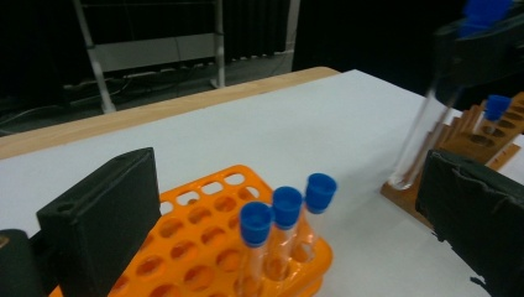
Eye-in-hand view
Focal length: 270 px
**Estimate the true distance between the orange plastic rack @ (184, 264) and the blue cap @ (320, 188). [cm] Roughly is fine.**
10 centimetres

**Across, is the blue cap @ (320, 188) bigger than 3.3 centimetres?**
no

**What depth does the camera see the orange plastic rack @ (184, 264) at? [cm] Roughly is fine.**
18 centimetres

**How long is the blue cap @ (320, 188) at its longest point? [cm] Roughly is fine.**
2 centimetres

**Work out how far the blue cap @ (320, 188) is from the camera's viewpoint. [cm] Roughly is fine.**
14 centimetres

